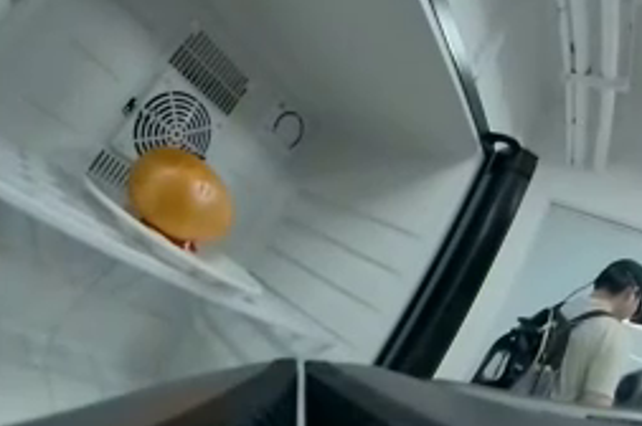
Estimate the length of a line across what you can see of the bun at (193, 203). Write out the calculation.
Real span ≈ 8.3 cm
Opposite edges: (131, 167), (229, 225)
Apparent span = √((229 − 131)² + (225 − 167)²) = 114 px
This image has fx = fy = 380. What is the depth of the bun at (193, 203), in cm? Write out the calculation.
Distance from the camera = focal length × real span ÷ apparent span = 380 × 8.3 ÷ 114 = 27.7 cm
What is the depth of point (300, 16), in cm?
32.4
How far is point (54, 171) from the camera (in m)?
0.268
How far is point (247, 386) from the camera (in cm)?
8.9
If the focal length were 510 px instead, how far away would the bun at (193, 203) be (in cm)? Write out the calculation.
Distance from the camera = focal length × real span ÷ apparent span = 510 × 8.3 ÷ 114 = 37.1 cm
